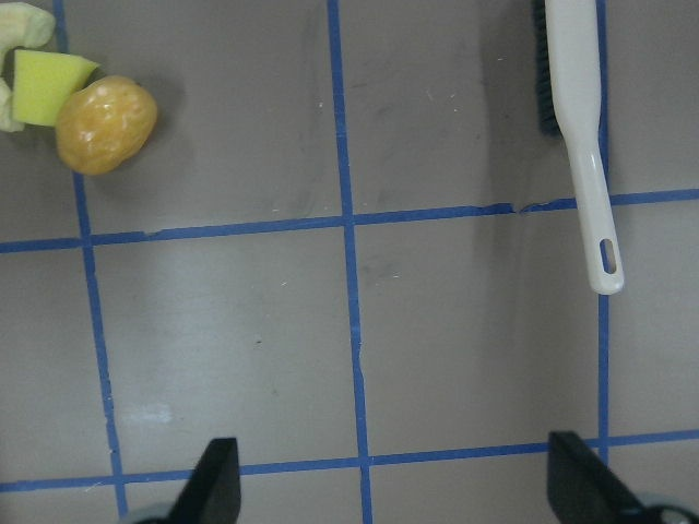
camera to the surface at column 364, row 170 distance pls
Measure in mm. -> Its depth is about 465 millimetres.
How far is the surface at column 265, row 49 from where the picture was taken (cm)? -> 44.9 centimetres or so.
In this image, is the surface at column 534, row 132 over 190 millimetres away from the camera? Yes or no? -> Yes
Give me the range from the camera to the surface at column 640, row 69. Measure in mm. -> Around 454 millimetres.
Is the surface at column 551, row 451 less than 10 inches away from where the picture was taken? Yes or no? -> Yes
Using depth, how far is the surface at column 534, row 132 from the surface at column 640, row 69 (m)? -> 0.109 metres or so.
